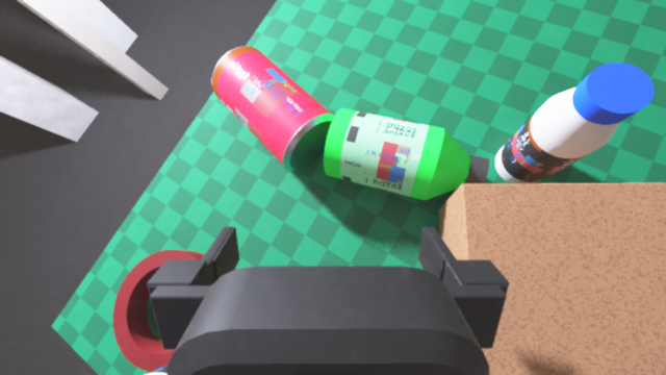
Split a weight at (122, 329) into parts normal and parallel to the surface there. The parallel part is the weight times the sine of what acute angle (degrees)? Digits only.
1
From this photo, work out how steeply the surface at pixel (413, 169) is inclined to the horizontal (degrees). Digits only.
33
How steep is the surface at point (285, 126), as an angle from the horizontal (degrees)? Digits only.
15
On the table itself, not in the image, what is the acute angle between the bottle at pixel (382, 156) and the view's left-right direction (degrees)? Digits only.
18
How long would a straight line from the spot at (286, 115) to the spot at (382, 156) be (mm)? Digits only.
89
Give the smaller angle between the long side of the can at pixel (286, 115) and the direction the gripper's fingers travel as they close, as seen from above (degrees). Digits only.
46
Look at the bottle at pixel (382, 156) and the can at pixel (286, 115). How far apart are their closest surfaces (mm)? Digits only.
5
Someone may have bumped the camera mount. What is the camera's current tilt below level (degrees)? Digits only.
72
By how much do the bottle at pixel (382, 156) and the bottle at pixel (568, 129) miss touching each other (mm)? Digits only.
18
